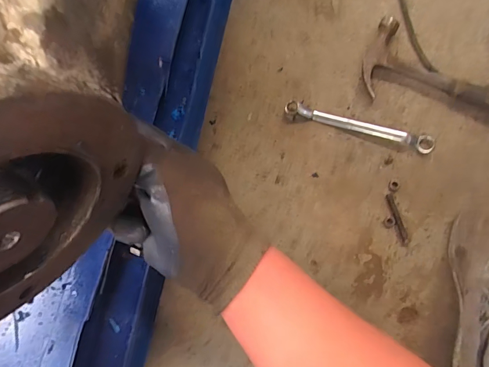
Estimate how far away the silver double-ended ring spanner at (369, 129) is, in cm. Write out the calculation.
Endpoints: (284, 109), (434, 147)
Real size ≈ 26.1 cm
Apparent size = √((434 − 284)² + (147 − 109)²) = 155 px
Focal length ≈ 360 px
Depth = focal length × real size ÷ apparent size = 360 × 26.1 ÷ 155 = 60.6 cm
